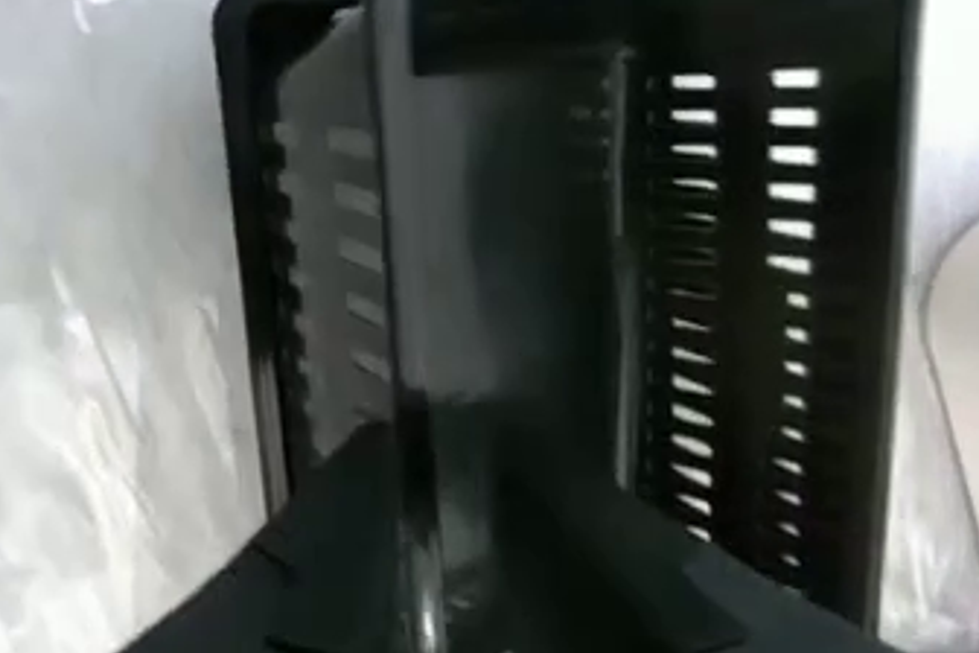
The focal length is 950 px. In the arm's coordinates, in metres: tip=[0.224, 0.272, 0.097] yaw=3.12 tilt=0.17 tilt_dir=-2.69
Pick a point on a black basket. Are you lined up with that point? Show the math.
Black basket: pixel (729, 234)
Where the gripper would land: (351, 265)
Gap right in the image: about 0.066 m
Gap up in the image: about 0.013 m
Image right, in the arm's axes = (cos(yaw), sin(yaw)) = (cos(3.12), sin(3.12)) = (-1.000, 0.022)
Image up, in the arm's axes = (-sin(yaw), cos(yaw)) = (-0.022, -1.000)
Move = gap right * image right + gap up * image up = 0.066 * (-1.000, 0.022) + 0.013 * (-0.022, -1.000) = (-0.066, -0.012) m
New position = tip + move = (0.224, 0.272) + (-0.066, -0.012) = (0.158, 0.260) m
Length of the move = sqrt((-0.066)^2 + (-0.012)^2) = 0.067 m
Lined up (within 0.02 m)? 0.067 >= 0.02, so no
